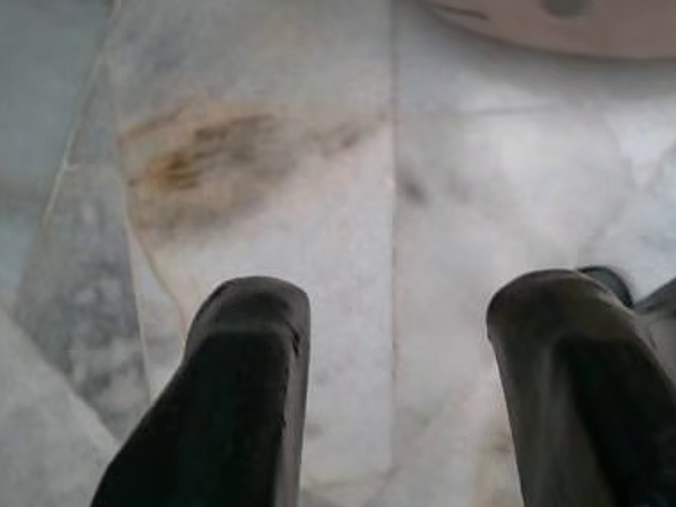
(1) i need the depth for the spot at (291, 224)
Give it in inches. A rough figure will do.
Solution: 26 in.
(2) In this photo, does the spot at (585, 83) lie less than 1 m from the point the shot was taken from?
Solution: Yes.
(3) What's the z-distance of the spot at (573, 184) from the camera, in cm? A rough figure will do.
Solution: 61 cm.
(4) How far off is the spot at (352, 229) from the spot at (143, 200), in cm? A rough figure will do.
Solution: 20 cm.
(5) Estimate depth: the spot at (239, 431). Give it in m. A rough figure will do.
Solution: 0.06 m.
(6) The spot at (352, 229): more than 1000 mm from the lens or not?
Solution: No.
